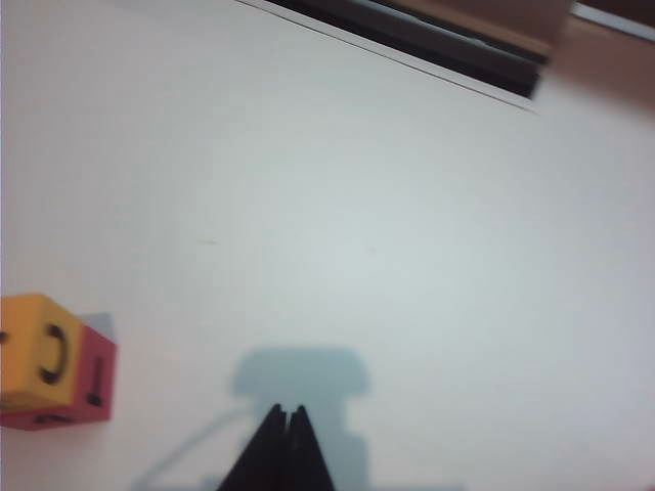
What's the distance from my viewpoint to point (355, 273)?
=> Depth: 35.8 centimetres.
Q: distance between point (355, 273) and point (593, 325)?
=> About 17.9 centimetres, straight-line.
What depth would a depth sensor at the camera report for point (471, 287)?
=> It's 35.6 centimetres away.
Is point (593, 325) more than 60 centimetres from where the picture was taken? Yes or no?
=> no
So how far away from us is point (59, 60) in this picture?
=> Approximately 44.9 centimetres.
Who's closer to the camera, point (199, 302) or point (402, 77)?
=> Point (199, 302) is nearer.
